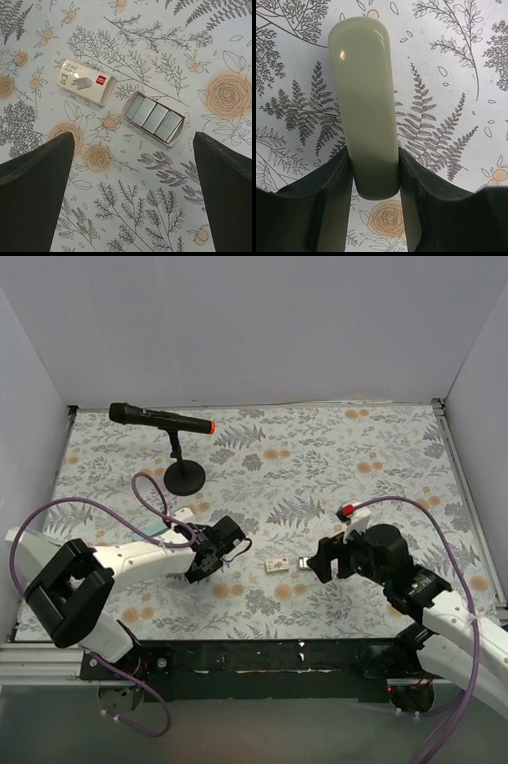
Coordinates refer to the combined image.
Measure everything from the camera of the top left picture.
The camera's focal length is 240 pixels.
> Is the tool tip closer to the staples @ <154, 118> or the whitish box sleeve @ <86, 81>?
the staples
